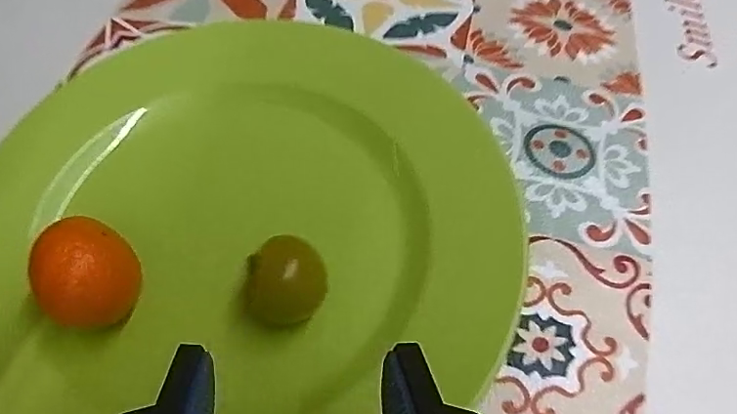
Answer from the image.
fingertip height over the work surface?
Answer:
Approx. 6.8 centimeters
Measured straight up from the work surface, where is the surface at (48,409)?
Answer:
Approx. 1.5 centimeters
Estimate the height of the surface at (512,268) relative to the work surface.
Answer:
Approx. 2.1 centimeters
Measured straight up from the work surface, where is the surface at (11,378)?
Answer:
Approx. 1.7 centimeters
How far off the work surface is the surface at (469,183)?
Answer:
Approx. 2.0 centimeters
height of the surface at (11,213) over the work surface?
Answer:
Approx. 1.6 centimeters
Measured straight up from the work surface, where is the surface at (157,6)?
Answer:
Approx. 0.0 centimeters
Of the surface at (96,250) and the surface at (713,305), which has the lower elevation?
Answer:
The surface at (713,305)
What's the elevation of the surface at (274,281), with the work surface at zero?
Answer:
Approx. 2.9 centimeters
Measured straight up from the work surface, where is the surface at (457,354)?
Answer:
Approx. 1.9 centimeters
